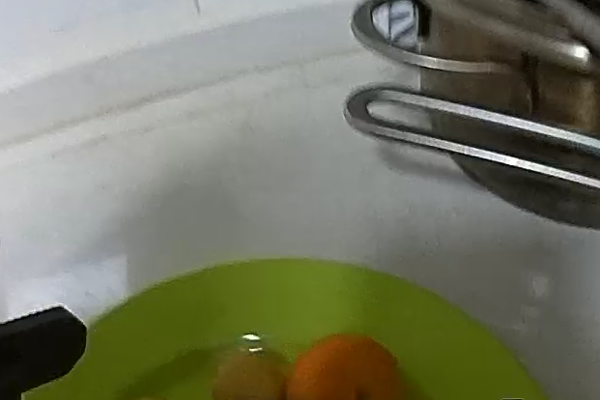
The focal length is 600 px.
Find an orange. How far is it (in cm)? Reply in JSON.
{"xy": [343, 382], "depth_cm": 20.2}
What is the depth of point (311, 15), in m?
0.370
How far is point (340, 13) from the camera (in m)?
0.376
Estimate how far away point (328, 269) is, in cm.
25.2
